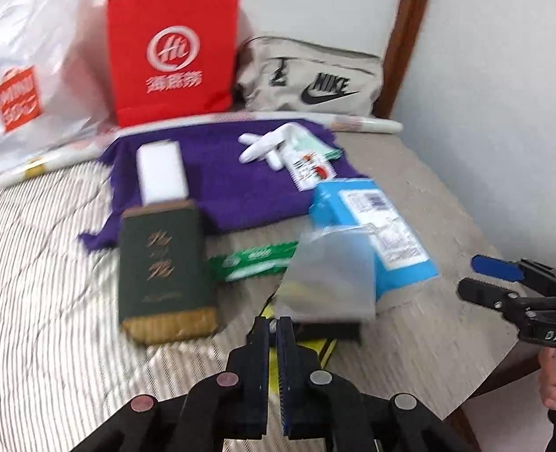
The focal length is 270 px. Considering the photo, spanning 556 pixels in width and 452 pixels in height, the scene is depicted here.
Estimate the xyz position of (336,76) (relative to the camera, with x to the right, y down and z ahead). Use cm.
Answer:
(12.5, -32.2, 50.9)

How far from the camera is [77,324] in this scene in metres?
0.21

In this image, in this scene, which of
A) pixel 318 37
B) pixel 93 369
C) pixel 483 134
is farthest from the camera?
pixel 318 37

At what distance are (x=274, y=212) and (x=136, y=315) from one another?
0.20 meters

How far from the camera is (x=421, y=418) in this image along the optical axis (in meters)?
0.05

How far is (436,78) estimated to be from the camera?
57.3 cm

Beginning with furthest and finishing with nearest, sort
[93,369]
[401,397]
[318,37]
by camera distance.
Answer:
1. [318,37]
2. [93,369]
3. [401,397]

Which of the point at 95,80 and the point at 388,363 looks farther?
the point at 95,80

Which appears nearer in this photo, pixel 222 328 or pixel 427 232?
pixel 222 328

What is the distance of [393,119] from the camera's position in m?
0.77

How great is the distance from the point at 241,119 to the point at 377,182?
26.4cm

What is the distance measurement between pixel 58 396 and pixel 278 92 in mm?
580

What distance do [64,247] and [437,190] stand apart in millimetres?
653

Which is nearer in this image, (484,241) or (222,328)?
(222,328)

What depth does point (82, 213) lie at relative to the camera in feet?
1.00

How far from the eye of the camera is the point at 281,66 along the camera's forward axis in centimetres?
47.9

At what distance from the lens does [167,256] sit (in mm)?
211

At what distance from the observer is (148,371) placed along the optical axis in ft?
0.65

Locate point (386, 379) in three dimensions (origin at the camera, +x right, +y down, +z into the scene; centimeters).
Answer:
(11.2, 15.1, 22.8)

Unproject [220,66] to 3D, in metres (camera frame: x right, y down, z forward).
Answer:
(-0.104, -0.300, 0.436)

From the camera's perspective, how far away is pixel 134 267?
19.9cm

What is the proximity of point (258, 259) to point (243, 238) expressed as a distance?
0.143 feet

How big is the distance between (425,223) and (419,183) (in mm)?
125
